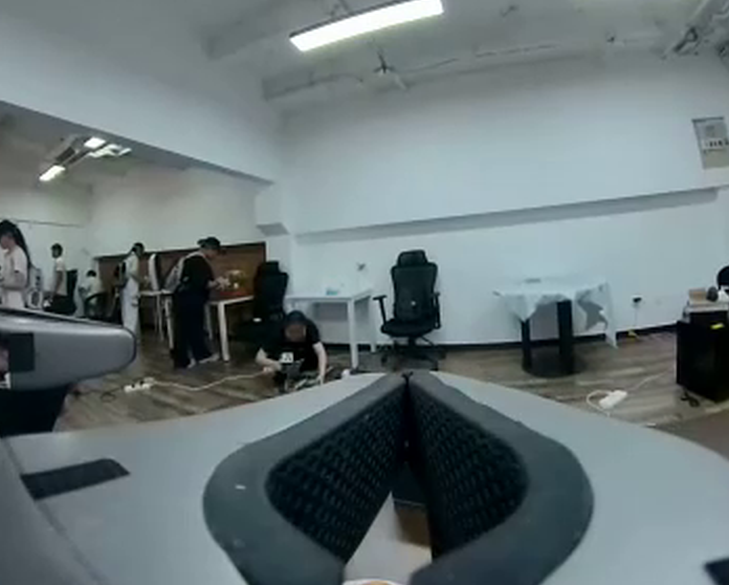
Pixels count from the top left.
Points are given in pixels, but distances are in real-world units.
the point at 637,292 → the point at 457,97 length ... 3.07 m
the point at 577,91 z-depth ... 2.59 m
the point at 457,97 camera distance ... 3.17 m
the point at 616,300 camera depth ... 2.88 m
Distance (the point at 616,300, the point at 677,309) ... 0.75 m
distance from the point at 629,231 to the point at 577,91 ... 1.71 m
